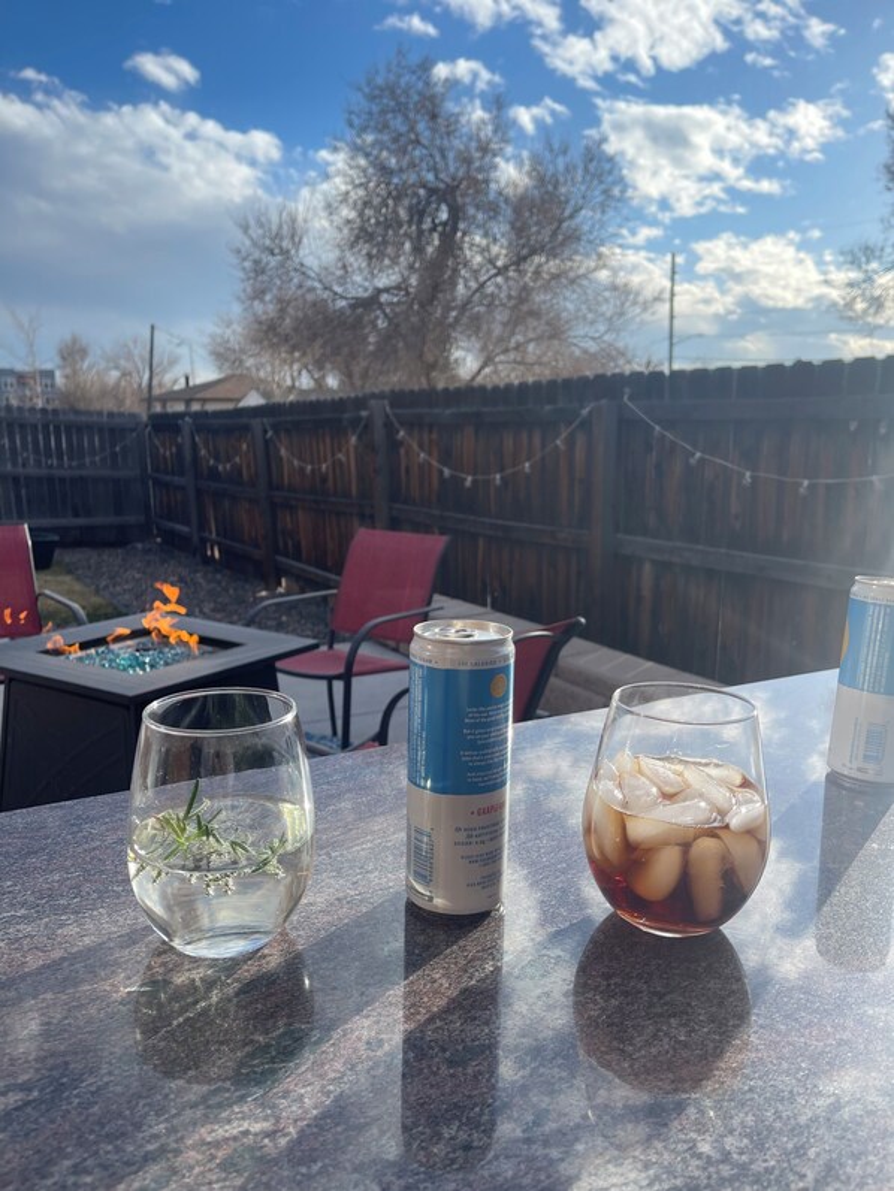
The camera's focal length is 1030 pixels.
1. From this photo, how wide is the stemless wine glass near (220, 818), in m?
0.09
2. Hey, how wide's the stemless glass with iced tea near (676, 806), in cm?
9
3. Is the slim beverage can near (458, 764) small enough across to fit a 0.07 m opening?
Yep.
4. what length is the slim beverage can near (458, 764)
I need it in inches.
6
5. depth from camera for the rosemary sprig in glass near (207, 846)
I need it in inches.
20
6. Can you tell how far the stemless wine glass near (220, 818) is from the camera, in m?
0.52
